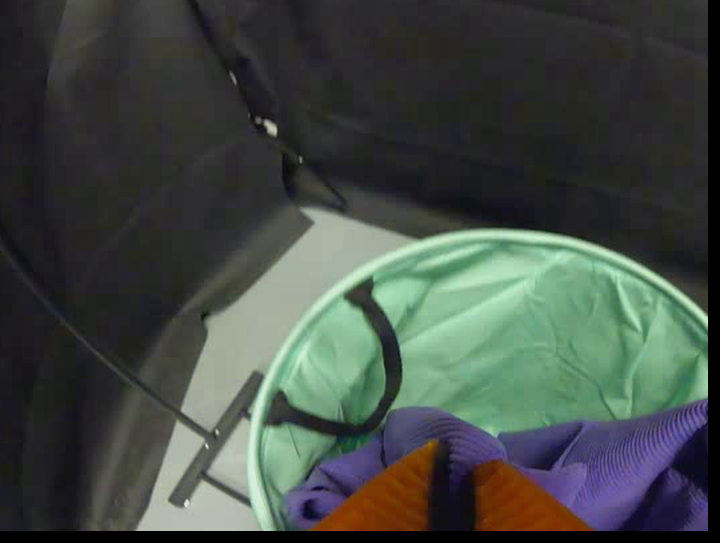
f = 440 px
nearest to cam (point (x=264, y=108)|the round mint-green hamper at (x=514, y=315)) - the round mint-green hamper at (x=514, y=315)
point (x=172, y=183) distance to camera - 720 millimeters
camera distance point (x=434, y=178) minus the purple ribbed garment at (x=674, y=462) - 652 millimeters
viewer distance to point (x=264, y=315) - 825 millimeters
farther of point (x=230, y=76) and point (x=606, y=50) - point (x=230, y=76)
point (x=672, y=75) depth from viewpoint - 432 millimeters
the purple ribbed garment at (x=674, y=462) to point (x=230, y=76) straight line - 874 millimeters
